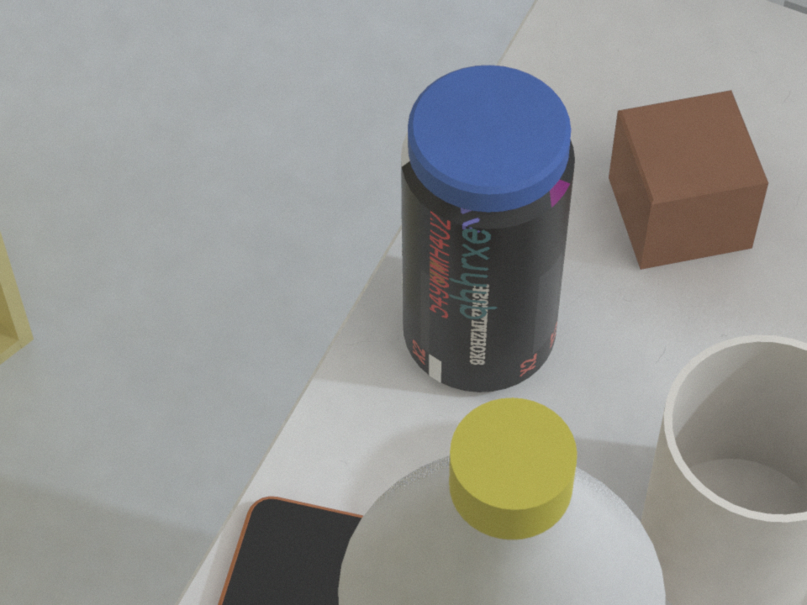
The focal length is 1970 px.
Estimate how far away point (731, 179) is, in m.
0.831
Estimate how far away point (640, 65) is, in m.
0.931
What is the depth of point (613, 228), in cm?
88.0
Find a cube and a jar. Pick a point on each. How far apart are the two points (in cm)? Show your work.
Cube: at (687, 179), depth ≈ 83.1 cm
Jar: at (484, 226), depth ≈ 72.7 cm
Offset across the image ≈ 9.3 cm
Depth offset = 83.1 - 72.7 = 10.4 cm
Straight-line distance = √(offset across the image² + depth offset²) = √(9.3² + 10.4²) = 14.0 cm
